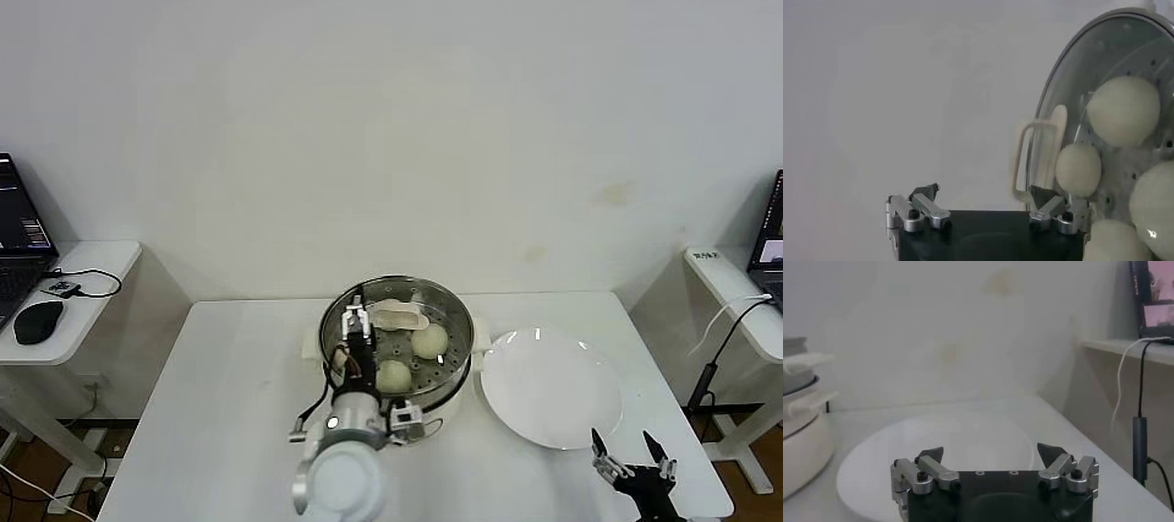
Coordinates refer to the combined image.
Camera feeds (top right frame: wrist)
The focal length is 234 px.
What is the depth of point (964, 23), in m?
0.499
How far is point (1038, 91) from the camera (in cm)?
51.6
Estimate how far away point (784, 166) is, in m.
0.499
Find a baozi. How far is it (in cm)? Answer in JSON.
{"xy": [1123, 111], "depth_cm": 22.3}
